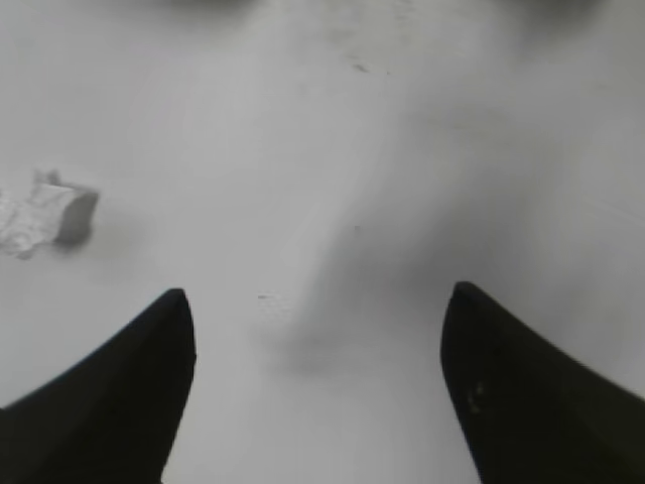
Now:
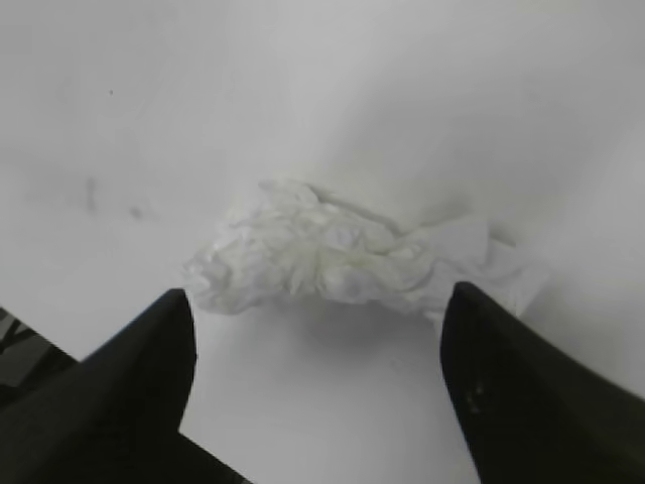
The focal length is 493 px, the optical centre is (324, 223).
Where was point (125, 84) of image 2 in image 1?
out of view
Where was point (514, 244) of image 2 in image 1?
[74, 194]
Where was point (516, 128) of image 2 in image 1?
[47, 124]
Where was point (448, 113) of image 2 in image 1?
[8, 124]
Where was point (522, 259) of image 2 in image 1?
[61, 199]
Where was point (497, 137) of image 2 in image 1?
[39, 132]
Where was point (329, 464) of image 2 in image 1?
[27, 379]
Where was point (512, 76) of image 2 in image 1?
[32, 95]
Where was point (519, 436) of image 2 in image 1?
on the gripper
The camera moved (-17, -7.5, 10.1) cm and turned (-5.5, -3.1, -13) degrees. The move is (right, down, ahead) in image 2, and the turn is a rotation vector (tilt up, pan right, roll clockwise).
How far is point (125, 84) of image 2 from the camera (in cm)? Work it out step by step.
Same point in image 1: out of view, so can't triangulate
Depth ~ 17.2 cm
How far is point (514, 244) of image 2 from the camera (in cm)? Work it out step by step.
Same point in image 1: (74, 194)
Lens distortion: small
Without the rotation = (74, 194) rotated by (5.5, 3.1, 13) degrees = (121, 96)
Disparity in x = 121 - 514 = -393 px
Pixels from centre = 121 - 324 = -203 px
Depth = (focal length * move right - pixels from centre * move ahead) / disparity = (493 * (-17) - (-203) * 10.1) / (-393) = (-8381 - (-2050.3)) / (-393) = -6330.7 / (-393) = 16.1 cm
